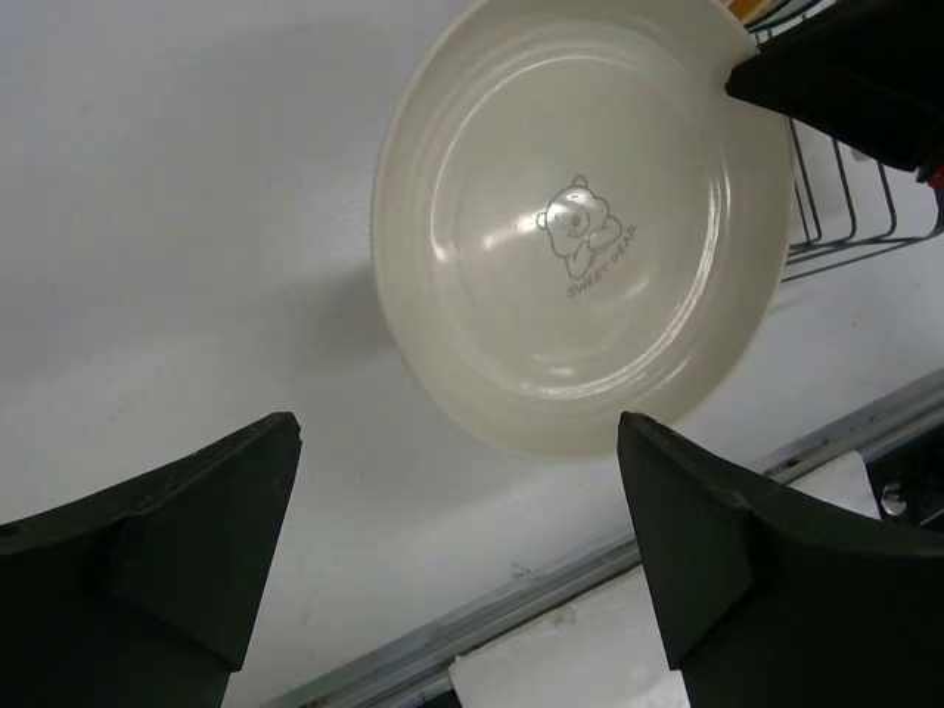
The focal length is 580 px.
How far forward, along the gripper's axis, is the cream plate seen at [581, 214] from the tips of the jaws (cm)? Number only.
11.9
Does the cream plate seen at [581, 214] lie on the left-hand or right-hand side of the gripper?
right
